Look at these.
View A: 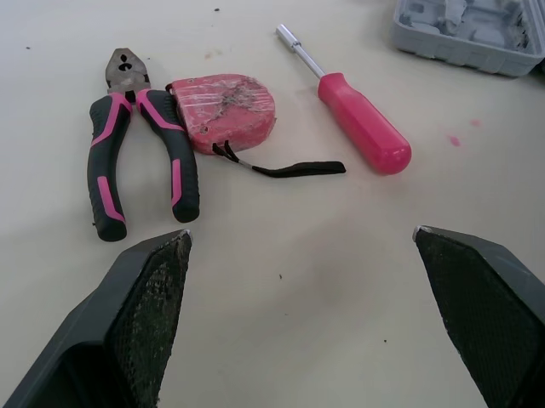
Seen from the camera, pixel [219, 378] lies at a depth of eleven centimetres.
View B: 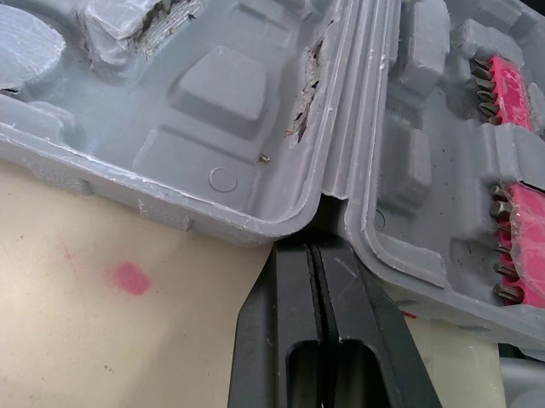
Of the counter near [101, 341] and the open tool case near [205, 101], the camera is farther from the open tool case.
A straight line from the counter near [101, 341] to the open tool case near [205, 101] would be seven centimetres long.
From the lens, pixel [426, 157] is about twelve centimetres away.
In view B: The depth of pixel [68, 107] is nine centimetres.
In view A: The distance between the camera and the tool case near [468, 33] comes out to twenty-eight centimetres.
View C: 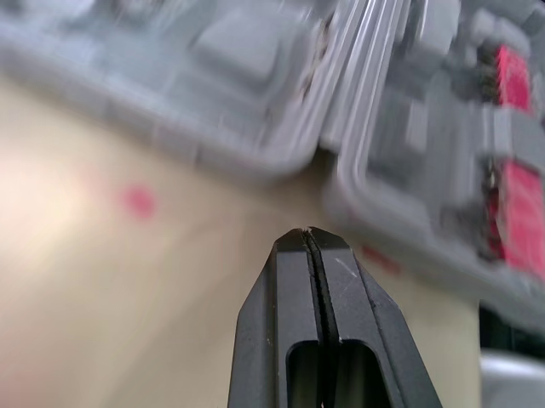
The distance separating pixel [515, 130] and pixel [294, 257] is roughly eleven centimetres.
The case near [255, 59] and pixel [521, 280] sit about eleven centimetres from each other.
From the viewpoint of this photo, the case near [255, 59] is eleven centimetres away.
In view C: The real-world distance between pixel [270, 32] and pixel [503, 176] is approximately ten centimetres.
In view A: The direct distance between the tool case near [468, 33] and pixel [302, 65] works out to fifteen centimetres.
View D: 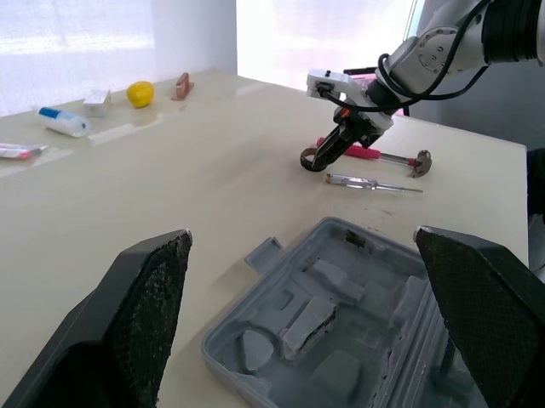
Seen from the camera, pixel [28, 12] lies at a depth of fifty-six centimetres.
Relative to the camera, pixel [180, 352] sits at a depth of twenty-three centimetres.
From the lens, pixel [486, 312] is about seven centimetres away.
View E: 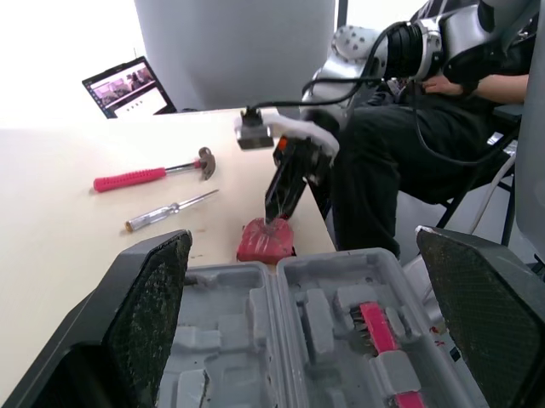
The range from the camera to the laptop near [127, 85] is ninety-seven centimetres.
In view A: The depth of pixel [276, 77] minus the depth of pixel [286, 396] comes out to twelve centimetres.
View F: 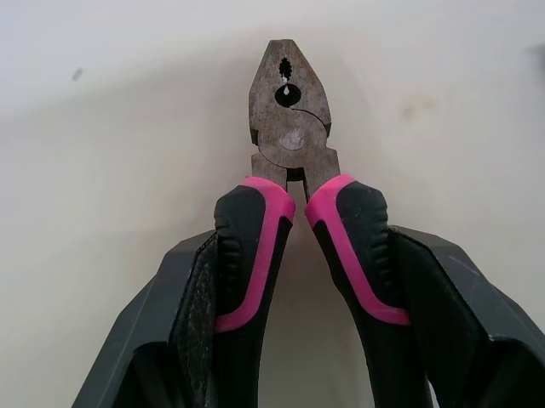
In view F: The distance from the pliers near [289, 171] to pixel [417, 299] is five centimetres.
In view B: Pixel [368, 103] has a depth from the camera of ten centimetres.
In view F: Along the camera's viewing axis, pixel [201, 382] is six centimetres out.
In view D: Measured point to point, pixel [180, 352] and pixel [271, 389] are seven centimetres apart.
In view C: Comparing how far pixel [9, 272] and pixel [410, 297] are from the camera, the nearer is pixel [9, 272].
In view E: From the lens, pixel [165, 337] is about eight centimetres away.
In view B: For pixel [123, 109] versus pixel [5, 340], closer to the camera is pixel [5, 340].
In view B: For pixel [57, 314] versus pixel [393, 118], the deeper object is pixel [393, 118].
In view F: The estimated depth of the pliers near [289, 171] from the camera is ten centimetres.
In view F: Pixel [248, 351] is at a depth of seven centimetres.
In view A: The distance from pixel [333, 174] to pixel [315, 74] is ten centimetres.
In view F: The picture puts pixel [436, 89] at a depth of fourteen centimetres.
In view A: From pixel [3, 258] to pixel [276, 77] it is nineteen centimetres.
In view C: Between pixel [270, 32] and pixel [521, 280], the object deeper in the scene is pixel [270, 32].
